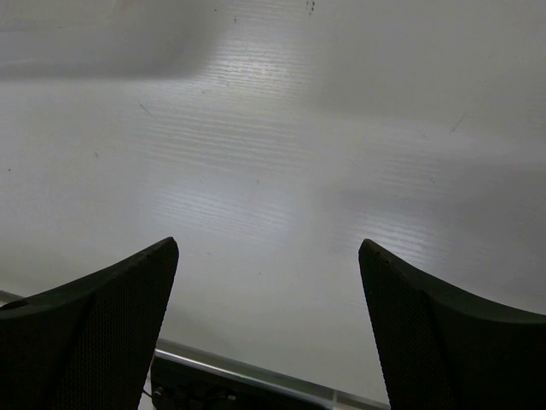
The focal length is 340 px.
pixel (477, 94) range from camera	8.7 in
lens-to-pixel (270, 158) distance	10.6 in
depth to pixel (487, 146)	9.0 in
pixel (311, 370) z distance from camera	13.0 in
